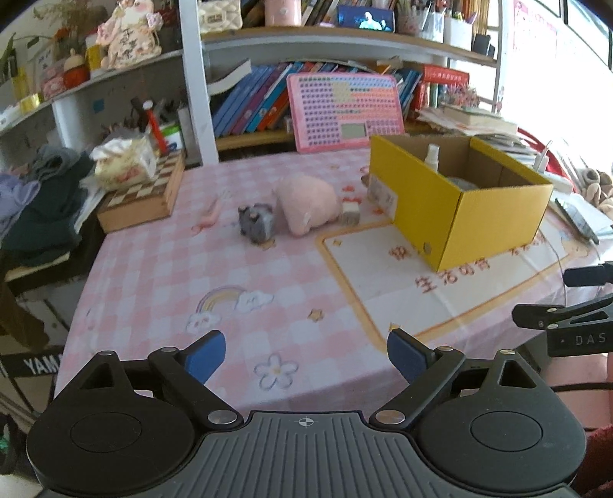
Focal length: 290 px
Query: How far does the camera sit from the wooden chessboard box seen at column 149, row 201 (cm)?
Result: The camera is 44.1 cm from the wooden chessboard box seen at column 149, row 201.
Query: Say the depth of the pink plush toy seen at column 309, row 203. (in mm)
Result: I'd estimate 372 mm.
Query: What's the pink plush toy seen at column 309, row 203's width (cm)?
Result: It measures about 7.7 cm.
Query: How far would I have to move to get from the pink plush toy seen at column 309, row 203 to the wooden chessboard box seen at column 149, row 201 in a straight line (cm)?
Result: Somewhere around 29.0 cm.
